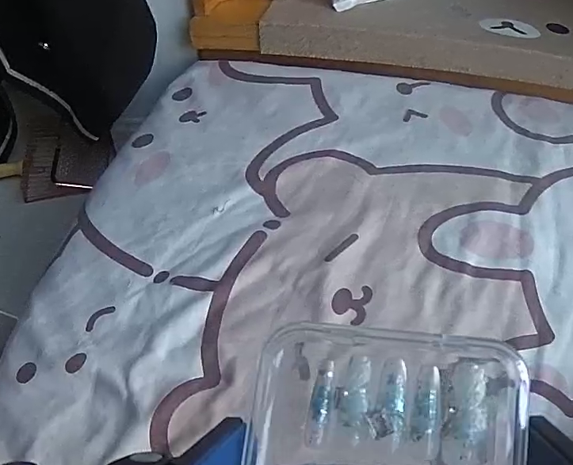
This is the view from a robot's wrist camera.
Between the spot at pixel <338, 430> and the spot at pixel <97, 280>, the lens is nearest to the spot at pixel <338, 430>.
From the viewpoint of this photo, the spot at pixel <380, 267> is 449 mm away.
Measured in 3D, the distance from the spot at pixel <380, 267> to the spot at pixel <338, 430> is 324 mm.
